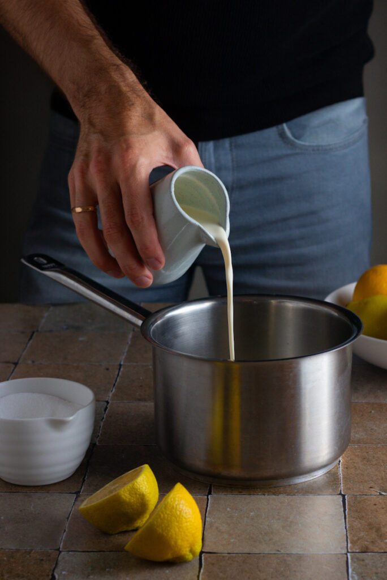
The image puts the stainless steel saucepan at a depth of 759 mm.
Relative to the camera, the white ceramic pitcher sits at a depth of 815 mm.
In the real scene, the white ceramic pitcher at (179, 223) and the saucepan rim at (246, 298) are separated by 129 mm, point to point.
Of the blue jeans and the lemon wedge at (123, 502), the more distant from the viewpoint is the blue jeans.
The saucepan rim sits 914 mm from the camera.
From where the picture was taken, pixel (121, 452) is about 853 mm away.
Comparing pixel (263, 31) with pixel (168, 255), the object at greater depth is pixel (263, 31).
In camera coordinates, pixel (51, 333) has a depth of 1107 mm.
